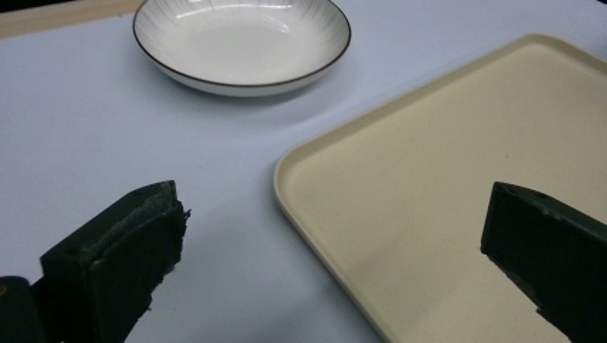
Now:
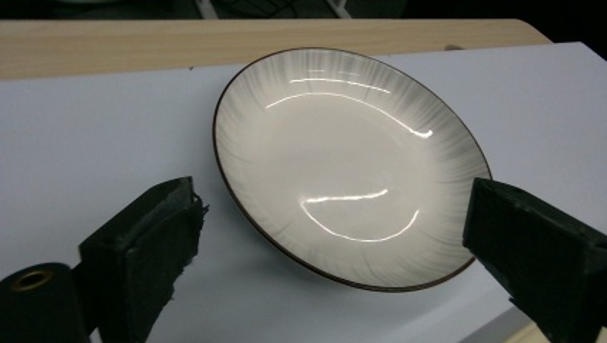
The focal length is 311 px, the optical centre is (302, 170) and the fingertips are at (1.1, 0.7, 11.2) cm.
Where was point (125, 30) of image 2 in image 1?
[65, 9]
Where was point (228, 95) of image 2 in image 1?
[142, 10]
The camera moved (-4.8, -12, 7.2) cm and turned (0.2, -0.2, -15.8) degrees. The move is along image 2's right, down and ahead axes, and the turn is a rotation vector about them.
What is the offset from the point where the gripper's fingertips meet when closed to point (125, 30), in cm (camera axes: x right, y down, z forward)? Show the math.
Match in image 1: (65, 9)
Lens distortion: small
Corrected for the turn = (65, 9) rotated by (-0.2, 0.2, 15.8) degrees = (120, -47)
Disparity in y = -47 − 30 = -77 px
Pixels from centre = -47 − 170 = -217 px
Depth = (focal length × move down − pixels from centre × move ahead) / disparity = (311 × (-12) − (-217) × 7.2) / (-77) = (-3732 − (-1562.4)) / (-77) = -2169.6 / (-77) = 28.2 cm
Right of the camera ≈ -16.2 cm
Down from the camera ≈ -12.9 cm
Offset = (right, down, depth) − fingertips = (-16.2, -12.9, 28.2) − (1.1, 0.7, 11.2) = (-17.3, -13.6, 17.0) cm
Would closing now pinch that exact spot? no
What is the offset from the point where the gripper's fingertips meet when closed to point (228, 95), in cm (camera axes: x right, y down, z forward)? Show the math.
Match in image 1: (142, 10)
Lens distortion: small
Corrected for the turn = (142, 10) rotated by (-0.2, 0.2, 15.8) degrees = (193, -26)
Disparity in y = -26 − 95 = -121 px
Pixels from centre = -26 − 170 = -196 px
Depth = (focal length × move down − pixels from centre × move ahead) / disparity = (311 × (-12) − (-196) × 7.2) / (-121) = (-3732 − (-1411.2)) / (-121) = -2320.8 / (-121) = 19.2 cm
Right of the camera = (x − centre x) × depth / focal length = (228 − 302) × 19.2 / 311 = -4.6 cm
Down from the camera = (y − centre y) × depth / focal length = (95 − 170) × 19.2 / 311 = -4.6 cm
Offset = (right, down, depth) − fingertips = (-4.6, -4.6, 19.2) − (1.1, 0.7, 11.2) = (-5.7, -5.3, 8.0) cm
Would closing now pinch that exact spot? no
